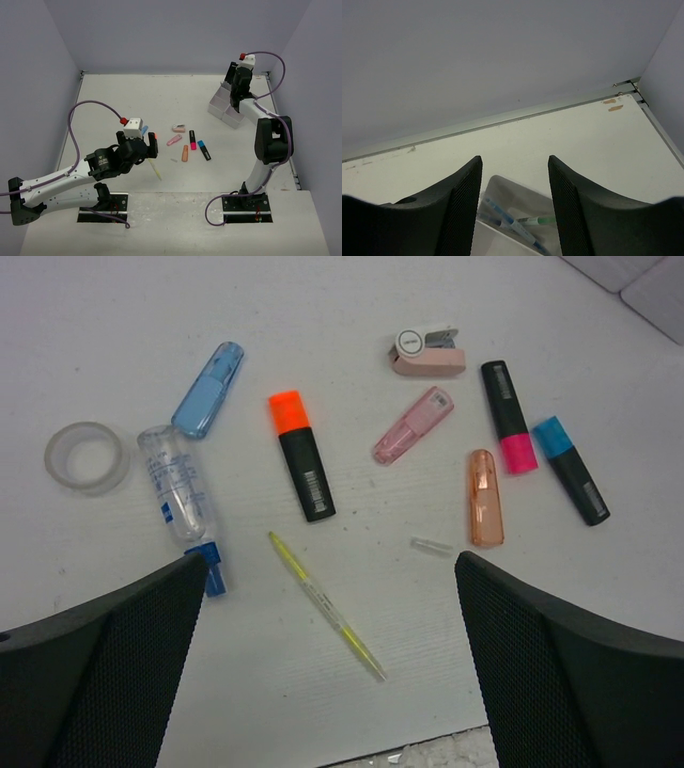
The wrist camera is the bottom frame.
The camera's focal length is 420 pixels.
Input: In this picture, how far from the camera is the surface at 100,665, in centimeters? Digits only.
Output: 8.7
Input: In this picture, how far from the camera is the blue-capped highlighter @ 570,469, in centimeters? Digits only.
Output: 37.0
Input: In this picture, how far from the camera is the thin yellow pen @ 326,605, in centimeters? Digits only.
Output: 31.9
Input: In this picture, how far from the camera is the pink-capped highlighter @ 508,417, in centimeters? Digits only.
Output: 36.6
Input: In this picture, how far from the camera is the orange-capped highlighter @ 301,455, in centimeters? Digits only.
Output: 32.5
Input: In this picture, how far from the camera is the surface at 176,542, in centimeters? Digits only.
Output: 29.2
